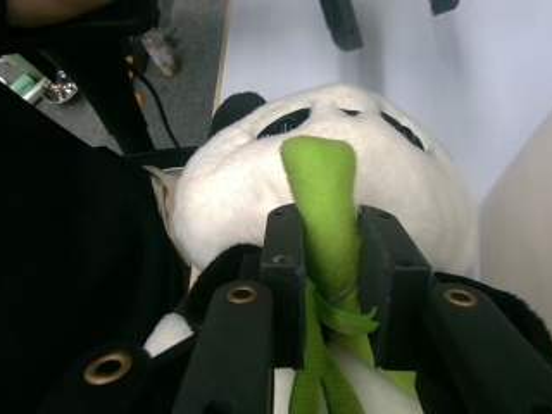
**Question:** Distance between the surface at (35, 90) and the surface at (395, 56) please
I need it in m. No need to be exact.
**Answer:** Somewhere around 1.36 meters.

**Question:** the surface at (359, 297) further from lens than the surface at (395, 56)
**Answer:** No.

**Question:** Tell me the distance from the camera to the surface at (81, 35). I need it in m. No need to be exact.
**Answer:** 0.39 meters or so.

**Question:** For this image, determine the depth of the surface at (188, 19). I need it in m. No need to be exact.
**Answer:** It's 1.37 meters away.

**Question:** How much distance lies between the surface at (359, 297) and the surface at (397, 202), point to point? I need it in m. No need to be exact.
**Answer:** ~0.05 meters

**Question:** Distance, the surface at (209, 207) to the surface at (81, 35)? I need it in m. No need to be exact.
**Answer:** Approximately 0.35 meters.

